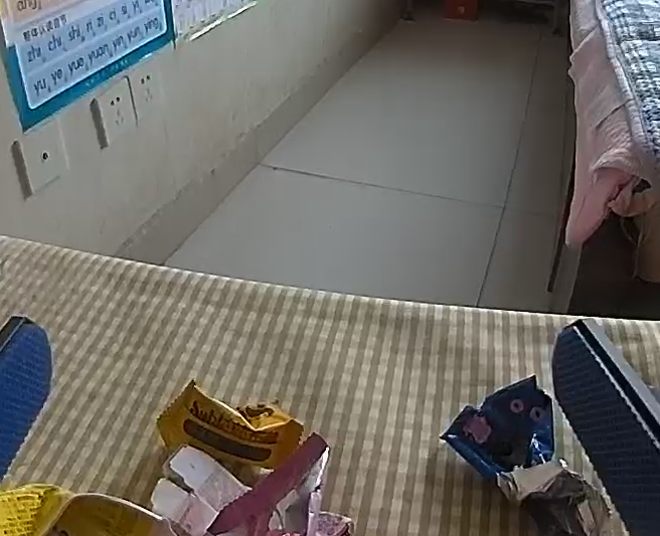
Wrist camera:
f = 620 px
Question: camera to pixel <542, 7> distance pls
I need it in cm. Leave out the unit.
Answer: 229

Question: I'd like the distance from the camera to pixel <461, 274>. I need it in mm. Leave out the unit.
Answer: 1149

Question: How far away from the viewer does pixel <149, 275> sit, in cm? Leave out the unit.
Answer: 45

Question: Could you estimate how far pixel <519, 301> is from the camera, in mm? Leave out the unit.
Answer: 1080

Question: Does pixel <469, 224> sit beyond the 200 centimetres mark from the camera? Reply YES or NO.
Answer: NO

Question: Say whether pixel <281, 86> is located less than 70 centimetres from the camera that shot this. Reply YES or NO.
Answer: NO

